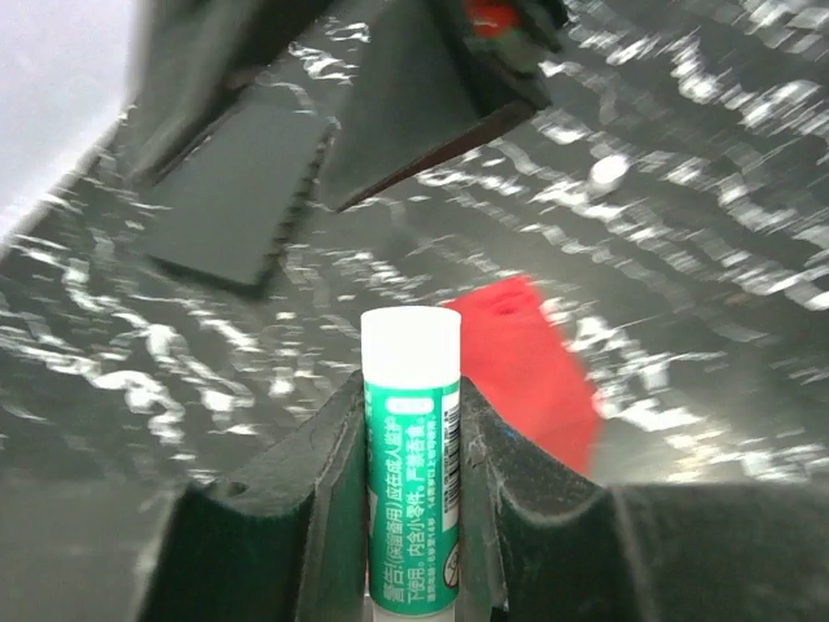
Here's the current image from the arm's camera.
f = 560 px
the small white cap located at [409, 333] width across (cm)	1.8
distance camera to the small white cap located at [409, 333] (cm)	10.3
